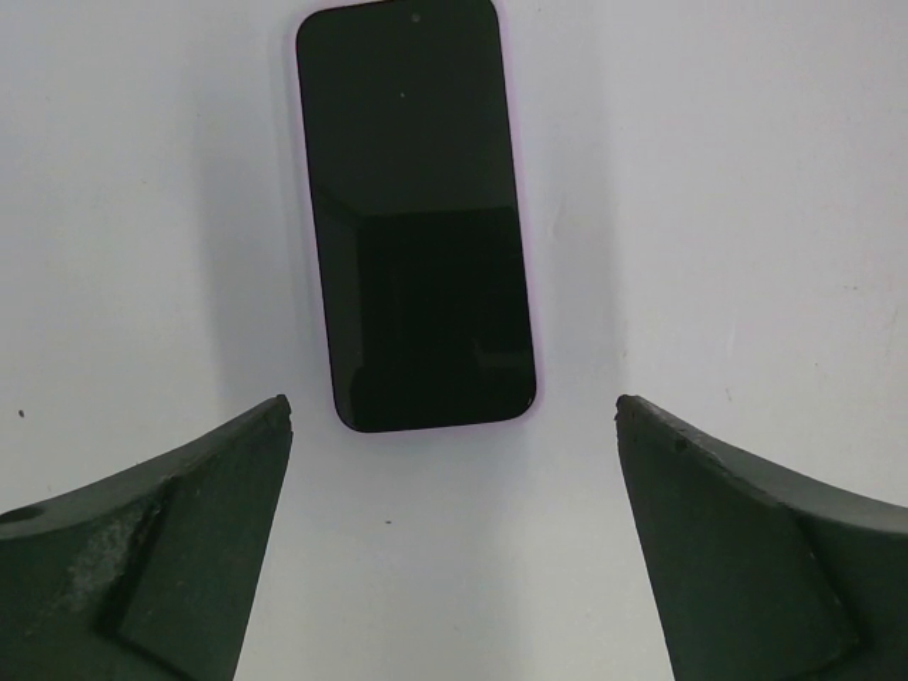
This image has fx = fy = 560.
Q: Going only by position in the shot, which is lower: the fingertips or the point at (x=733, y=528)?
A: The point at (x=733, y=528)
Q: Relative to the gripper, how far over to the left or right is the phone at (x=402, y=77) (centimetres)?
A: Left by 1.7 centimetres
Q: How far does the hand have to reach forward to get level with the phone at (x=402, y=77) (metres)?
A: Roughly 0.107 metres
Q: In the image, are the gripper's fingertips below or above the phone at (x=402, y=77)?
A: Below
